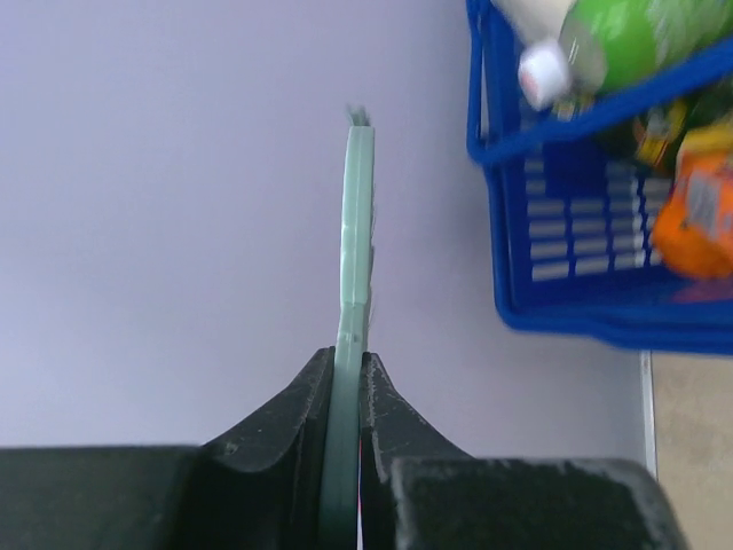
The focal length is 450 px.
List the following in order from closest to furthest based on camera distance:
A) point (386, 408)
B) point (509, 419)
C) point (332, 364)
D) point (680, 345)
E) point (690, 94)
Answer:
point (386, 408) → point (332, 364) → point (680, 345) → point (690, 94) → point (509, 419)

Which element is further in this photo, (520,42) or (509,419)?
(509,419)

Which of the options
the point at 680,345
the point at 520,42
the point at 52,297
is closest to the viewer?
the point at 680,345

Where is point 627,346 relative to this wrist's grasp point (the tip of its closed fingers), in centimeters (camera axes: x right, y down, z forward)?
(14.5, 1.2, 9.0)

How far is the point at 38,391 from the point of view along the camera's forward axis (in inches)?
10.29

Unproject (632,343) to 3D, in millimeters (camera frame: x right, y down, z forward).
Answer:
(137, 34, 235)

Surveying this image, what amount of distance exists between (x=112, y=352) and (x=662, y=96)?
0.34 metres

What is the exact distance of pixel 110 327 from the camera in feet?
0.91

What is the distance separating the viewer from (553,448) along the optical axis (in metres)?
0.43

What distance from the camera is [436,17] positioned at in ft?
1.27

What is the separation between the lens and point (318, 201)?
1.109 feet

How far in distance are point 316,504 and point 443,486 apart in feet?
0.20

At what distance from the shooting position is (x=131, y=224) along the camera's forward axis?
284 millimetres

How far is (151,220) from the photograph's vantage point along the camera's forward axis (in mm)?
290

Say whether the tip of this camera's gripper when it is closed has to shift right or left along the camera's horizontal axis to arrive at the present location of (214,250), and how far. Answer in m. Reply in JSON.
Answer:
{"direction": "left", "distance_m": 0.101}

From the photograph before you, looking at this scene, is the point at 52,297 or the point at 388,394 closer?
the point at 388,394

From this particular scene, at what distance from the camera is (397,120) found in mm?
367

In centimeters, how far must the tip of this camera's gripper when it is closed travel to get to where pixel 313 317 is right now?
18.9

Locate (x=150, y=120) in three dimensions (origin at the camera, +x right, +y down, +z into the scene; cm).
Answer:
(-14.7, -10.4, 29.2)

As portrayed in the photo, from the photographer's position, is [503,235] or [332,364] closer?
[332,364]

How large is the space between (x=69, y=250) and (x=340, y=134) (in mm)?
201

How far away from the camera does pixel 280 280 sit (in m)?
0.32

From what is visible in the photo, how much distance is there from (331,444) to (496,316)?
12.79 inches

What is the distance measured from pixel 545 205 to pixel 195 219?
262 millimetres

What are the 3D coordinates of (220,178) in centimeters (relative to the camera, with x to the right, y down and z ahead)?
(-10.6, -7.0, 30.9)

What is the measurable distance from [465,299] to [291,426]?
324mm

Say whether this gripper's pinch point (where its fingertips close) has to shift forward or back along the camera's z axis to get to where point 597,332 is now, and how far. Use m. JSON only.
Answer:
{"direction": "forward", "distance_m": 0.109}
